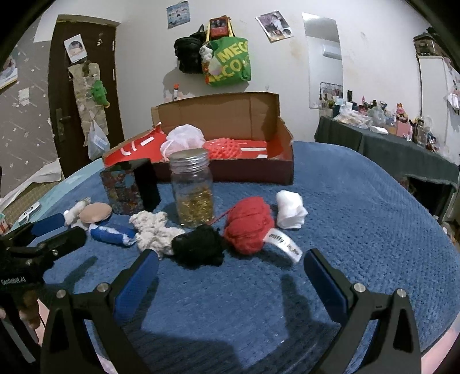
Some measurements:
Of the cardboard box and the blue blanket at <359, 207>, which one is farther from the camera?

The cardboard box.

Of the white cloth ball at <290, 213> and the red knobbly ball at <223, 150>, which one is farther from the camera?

The red knobbly ball.

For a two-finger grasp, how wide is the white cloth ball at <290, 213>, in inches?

~1.2 inches.

